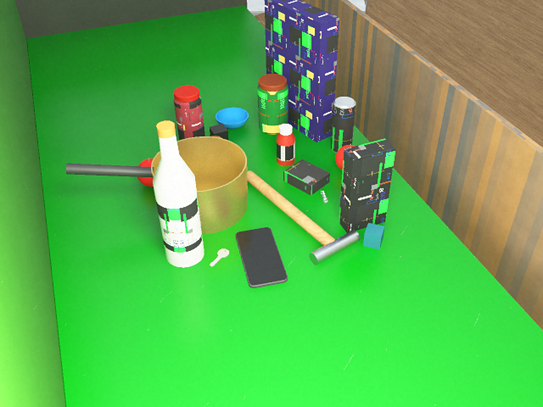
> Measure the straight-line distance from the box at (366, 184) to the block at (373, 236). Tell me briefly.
Roughly 0.10 m in a straight line.
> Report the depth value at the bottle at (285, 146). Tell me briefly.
Somewhere near 1.36 m.
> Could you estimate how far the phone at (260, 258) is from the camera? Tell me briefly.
Maybe 1.15 m.
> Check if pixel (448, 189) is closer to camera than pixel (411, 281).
no
